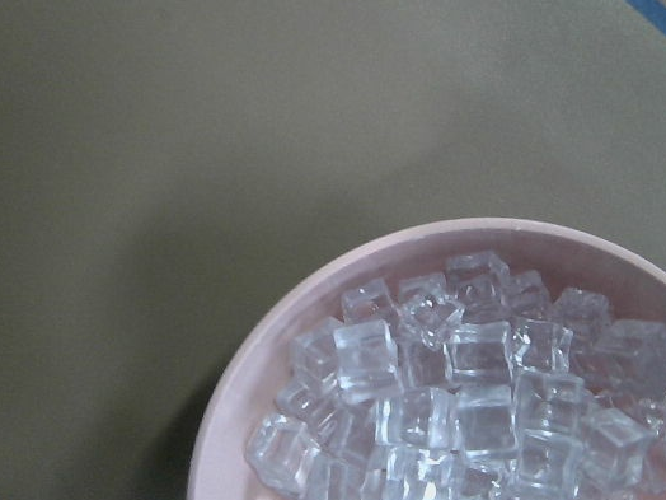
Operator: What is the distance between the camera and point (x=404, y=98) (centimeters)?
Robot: 27.0 cm
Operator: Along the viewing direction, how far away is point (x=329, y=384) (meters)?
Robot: 0.213 m
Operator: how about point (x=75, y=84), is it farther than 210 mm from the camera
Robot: Yes
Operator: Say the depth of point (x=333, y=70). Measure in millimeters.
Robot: 271 mm
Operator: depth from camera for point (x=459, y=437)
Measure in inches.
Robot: 8.6 in
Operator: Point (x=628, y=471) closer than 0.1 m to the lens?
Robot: No
